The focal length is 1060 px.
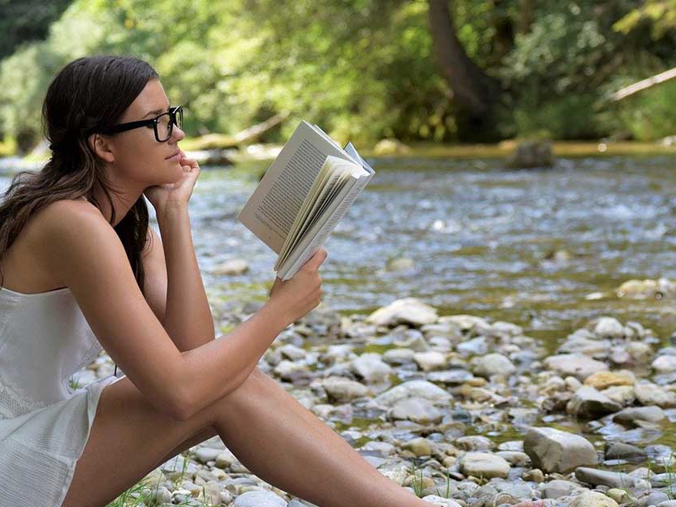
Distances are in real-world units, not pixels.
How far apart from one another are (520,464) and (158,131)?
1674 mm

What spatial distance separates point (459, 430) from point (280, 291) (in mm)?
1651

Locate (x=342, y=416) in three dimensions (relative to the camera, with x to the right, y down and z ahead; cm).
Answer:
(1, 61, 396)

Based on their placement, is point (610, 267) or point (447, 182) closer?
point (610, 267)

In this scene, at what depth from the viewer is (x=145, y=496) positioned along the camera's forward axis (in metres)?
2.77

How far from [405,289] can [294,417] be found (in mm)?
4428

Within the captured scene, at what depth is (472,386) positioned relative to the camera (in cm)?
431

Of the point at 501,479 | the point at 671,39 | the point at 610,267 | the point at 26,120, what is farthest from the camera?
the point at 26,120

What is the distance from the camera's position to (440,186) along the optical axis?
12.4 metres

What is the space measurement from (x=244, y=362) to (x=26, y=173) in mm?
717

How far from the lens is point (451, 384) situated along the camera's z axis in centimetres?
436

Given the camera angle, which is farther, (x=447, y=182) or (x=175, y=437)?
(x=447, y=182)

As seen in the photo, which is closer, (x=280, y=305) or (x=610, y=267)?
(x=280, y=305)

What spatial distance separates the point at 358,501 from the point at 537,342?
2.91 metres

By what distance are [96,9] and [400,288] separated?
80.3 feet

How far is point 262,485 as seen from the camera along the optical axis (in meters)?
3.15

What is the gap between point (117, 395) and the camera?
88.4 inches

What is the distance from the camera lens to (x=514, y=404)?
4.05 metres

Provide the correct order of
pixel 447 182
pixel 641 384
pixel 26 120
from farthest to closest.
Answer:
1. pixel 26 120
2. pixel 447 182
3. pixel 641 384

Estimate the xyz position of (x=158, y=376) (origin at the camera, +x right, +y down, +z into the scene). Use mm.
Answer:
(-359, 247, 2100)

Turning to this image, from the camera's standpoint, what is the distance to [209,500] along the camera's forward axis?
114 inches

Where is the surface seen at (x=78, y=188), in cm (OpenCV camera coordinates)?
(-56, -14, 225)

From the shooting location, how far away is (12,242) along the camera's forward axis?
2240 millimetres
